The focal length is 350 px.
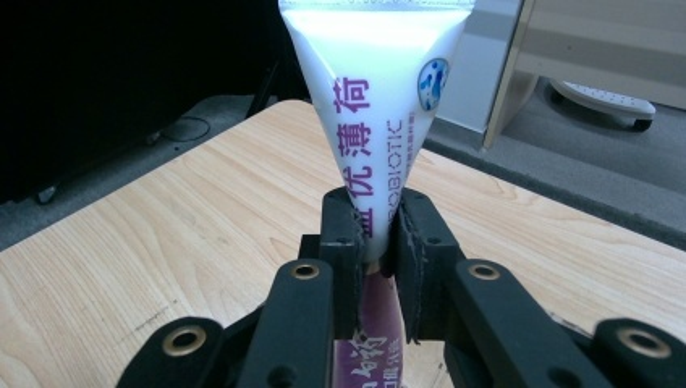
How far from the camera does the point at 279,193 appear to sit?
32.3cm

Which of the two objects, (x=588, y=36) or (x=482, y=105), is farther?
(x=482, y=105)

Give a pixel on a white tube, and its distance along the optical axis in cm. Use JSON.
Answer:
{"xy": [372, 97], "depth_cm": 7.6}

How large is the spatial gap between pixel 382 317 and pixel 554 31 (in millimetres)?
1229

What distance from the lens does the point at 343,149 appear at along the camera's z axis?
8.3 centimetres

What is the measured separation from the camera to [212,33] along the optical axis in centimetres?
143.6

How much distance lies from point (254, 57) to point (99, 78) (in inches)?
26.33

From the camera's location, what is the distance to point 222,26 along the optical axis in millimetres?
1456

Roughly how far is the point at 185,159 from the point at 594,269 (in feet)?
1.235

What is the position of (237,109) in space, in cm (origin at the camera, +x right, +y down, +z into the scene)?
(-51.9, -41.8, 173.0)

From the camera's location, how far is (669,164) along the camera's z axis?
127.1cm

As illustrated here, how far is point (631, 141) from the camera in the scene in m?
1.375

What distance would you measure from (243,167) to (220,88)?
1402 mm

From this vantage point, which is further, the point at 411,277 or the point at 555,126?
the point at 555,126

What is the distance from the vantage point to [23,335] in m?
0.227

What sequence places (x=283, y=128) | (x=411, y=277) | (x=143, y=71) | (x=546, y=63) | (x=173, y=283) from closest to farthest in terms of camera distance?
(x=411, y=277) → (x=173, y=283) → (x=283, y=128) → (x=546, y=63) → (x=143, y=71)

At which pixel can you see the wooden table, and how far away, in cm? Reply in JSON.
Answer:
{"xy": [160, 235], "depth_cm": 28.8}

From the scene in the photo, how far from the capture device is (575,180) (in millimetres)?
1222

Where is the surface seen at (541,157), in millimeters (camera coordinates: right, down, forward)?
(747, -136, 1316)
